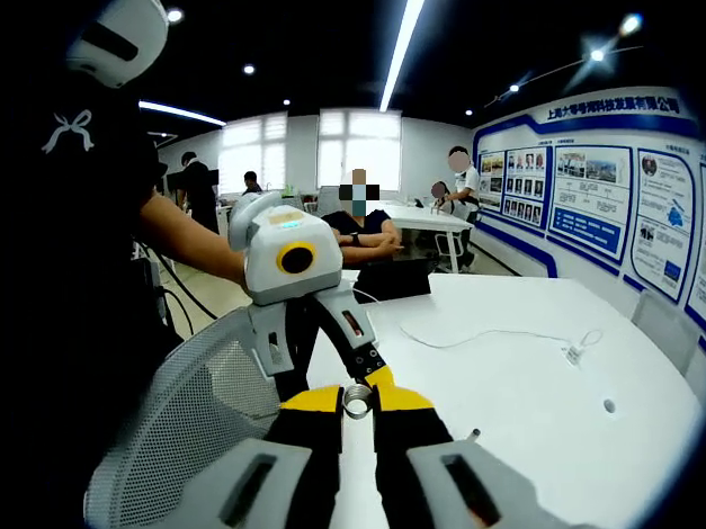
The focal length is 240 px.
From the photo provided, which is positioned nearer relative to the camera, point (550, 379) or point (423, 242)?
point (550, 379)

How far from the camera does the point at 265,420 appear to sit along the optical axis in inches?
10.57

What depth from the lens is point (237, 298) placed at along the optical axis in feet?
7.132

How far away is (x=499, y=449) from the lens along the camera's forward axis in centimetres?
20.5

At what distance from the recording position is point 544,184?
208.9 cm

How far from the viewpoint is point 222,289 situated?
235.7 cm

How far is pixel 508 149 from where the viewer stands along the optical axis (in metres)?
2.780

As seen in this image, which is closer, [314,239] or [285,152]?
[314,239]

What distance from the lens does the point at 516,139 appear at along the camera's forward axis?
2.518m

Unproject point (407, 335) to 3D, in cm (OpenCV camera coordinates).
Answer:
(11.6, 15.3, 48.4)

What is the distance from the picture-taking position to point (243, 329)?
0.948 feet

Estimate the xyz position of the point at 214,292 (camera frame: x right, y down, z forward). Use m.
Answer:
(-1.533, 0.290, 2.295)

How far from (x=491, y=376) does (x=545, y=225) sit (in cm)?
284.8

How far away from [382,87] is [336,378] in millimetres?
4479

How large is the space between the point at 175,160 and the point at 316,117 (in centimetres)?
373.5

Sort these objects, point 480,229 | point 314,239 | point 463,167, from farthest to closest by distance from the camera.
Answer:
point 480,229, point 463,167, point 314,239

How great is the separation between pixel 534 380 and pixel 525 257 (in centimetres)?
309.4

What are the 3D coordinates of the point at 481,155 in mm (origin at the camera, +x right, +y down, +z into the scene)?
(2422, -2106, 3711)

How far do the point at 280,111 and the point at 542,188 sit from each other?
15.871 ft

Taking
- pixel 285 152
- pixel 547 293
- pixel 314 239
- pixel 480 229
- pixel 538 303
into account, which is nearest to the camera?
pixel 314 239

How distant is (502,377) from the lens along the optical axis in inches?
13.40

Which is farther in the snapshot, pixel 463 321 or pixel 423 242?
pixel 423 242

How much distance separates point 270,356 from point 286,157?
4.964 meters
